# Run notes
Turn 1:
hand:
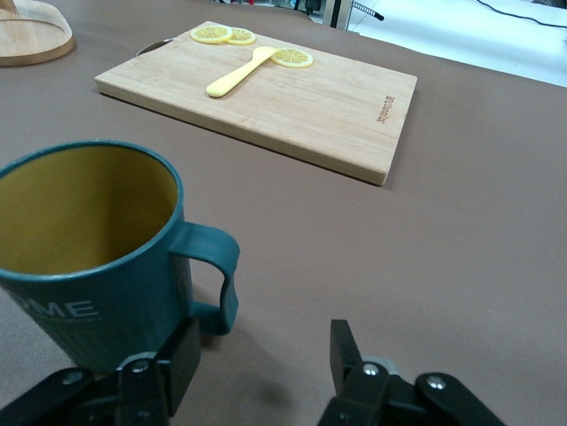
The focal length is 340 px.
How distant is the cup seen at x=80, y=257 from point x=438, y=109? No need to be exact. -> 43cm
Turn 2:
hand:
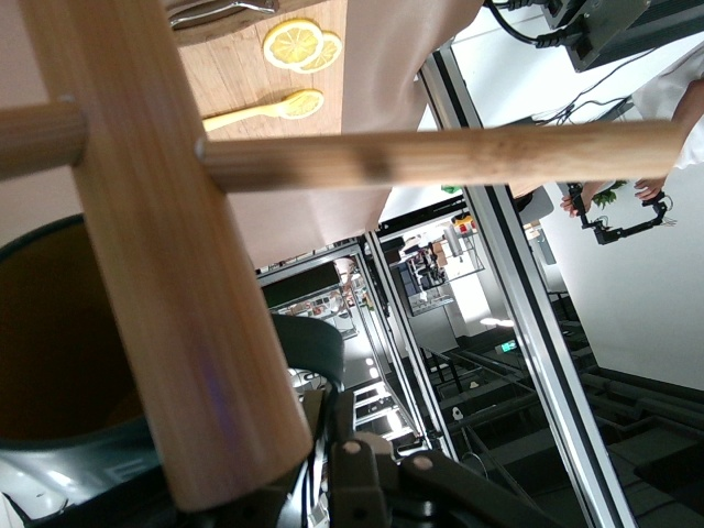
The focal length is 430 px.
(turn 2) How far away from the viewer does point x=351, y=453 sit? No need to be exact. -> 11cm
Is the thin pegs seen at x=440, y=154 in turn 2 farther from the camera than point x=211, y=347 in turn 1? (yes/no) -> No
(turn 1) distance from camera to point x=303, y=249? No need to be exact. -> 26cm
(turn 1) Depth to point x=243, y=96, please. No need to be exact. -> 38cm
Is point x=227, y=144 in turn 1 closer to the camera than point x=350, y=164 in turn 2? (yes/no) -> No
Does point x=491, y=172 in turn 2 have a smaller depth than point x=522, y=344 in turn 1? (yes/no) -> Yes
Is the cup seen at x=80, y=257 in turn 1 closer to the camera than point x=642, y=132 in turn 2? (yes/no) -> No
